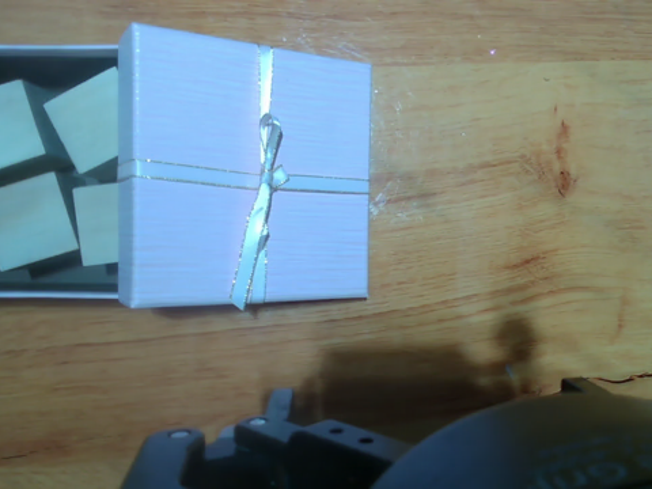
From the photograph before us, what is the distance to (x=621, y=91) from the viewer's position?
0.428 metres

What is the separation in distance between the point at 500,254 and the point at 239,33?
0.775ft

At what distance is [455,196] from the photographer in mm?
428

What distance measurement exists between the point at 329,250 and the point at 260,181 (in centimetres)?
6.3

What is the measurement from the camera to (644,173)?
1.409 ft

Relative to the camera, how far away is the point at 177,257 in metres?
0.334

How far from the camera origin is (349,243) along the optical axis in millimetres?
390

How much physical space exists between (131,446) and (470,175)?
0.991 ft

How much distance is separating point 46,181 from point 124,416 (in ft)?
0.556

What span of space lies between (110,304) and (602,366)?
34.5cm

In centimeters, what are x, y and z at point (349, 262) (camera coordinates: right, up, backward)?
(1.5, -1.2, -39.0)

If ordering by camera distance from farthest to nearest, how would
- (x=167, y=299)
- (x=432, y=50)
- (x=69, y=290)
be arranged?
(x=432, y=50)
(x=69, y=290)
(x=167, y=299)

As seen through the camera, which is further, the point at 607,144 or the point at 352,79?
the point at 607,144

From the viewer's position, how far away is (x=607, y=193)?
1.409 ft

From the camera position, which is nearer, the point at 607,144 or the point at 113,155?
the point at 113,155

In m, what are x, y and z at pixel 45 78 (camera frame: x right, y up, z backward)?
(-0.177, 0.105, -0.388)

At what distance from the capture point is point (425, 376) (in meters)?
0.429

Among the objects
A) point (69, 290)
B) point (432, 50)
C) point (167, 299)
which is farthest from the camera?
point (432, 50)

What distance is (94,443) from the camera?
427 mm

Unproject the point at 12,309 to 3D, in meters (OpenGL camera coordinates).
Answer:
(-0.217, -0.045, -0.425)

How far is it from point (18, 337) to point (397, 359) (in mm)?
264

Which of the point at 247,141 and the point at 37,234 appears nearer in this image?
the point at 247,141

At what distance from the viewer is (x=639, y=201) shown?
1.410ft
